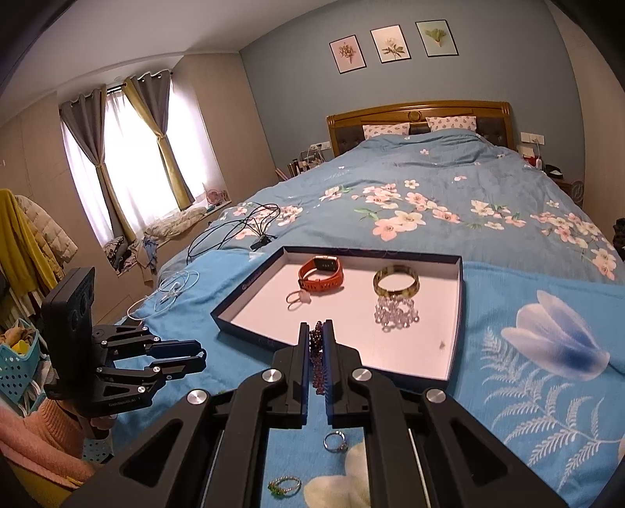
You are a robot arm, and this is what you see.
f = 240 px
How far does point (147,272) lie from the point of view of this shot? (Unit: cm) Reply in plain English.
From the viewpoint of this photo, point (147,272) is 176.8 centimetres away.
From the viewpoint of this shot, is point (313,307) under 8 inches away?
no
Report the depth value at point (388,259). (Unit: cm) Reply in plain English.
The z-distance from the camera to point (388,259) is 33.0 centimetres.
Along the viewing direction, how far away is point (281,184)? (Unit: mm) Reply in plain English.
The camera sees point (281,184) at a depth of 1411 millimetres.
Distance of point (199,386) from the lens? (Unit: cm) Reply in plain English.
From where the picture was taken, point (199,386) is about 23.9 centimetres away.
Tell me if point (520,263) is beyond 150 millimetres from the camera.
yes
